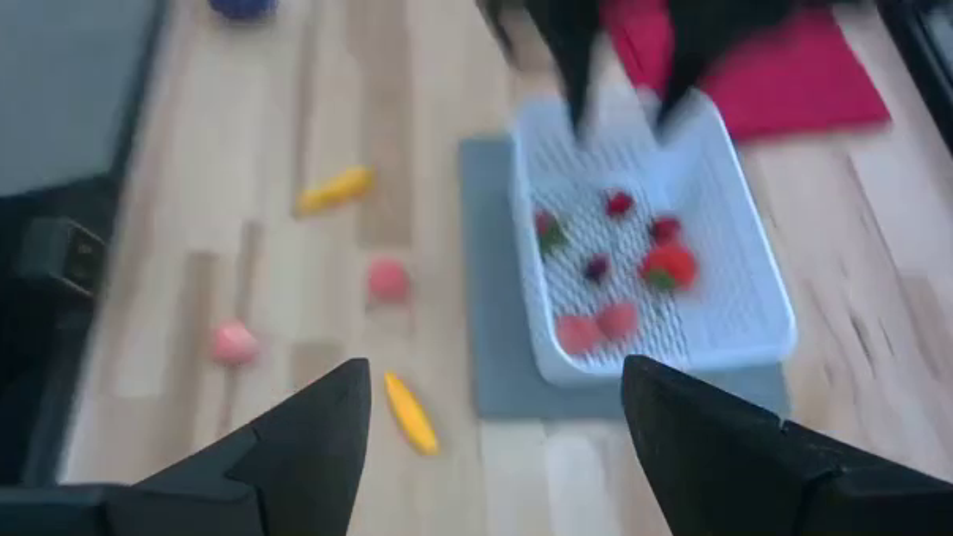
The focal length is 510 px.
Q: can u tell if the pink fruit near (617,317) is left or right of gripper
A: Right
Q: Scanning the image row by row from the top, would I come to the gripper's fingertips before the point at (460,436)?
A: Yes
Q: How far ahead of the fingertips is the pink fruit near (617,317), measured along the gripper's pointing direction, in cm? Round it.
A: Approximately 24 cm
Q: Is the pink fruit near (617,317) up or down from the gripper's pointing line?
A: Down
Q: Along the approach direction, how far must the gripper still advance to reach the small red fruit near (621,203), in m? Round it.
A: Approximately 0.31 m
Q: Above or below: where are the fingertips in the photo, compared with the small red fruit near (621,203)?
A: Below
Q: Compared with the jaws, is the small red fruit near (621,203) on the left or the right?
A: Right
